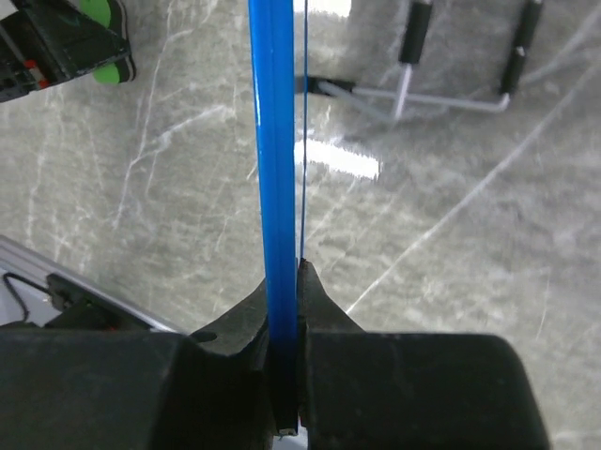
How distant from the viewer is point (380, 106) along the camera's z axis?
0.284 metres

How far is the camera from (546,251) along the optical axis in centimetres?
27.7

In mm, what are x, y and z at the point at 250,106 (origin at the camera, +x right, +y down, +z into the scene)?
(-51, -104, 327)

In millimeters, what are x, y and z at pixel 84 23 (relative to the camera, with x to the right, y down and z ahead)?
(-183, -163, 298)

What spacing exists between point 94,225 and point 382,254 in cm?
38.5

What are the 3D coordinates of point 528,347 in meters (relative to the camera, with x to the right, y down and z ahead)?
(0.189, 0.107, 0.314)

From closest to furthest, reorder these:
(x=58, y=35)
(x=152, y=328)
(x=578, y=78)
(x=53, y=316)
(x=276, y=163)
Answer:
(x=276, y=163), (x=578, y=78), (x=58, y=35), (x=152, y=328), (x=53, y=316)

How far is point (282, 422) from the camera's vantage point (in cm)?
9.7

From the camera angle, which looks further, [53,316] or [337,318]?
[53,316]

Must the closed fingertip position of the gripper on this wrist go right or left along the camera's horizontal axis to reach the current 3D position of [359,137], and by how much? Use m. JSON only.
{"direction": "right", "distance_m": 0.047}

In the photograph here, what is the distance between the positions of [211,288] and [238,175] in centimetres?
15.6

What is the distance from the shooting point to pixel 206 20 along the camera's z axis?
0.311 meters

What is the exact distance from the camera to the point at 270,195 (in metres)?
0.076

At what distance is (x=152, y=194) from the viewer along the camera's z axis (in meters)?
0.420

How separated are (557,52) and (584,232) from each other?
12.6cm

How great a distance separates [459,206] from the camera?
290 mm

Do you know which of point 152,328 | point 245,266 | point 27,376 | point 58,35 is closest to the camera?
point 27,376

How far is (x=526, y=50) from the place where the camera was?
0.234 meters

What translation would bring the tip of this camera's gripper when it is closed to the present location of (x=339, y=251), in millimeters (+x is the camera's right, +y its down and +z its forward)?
(35, 9, 201)

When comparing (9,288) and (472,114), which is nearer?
(472,114)

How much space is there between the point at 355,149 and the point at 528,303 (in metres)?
0.189

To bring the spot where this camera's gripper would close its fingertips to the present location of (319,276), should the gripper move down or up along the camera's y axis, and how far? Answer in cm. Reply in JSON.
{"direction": "down", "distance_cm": 3.5}

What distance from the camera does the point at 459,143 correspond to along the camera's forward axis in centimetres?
27.2

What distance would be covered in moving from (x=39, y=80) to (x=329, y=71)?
226mm

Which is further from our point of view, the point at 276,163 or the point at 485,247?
the point at 485,247

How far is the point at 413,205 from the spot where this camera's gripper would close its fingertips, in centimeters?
18.3
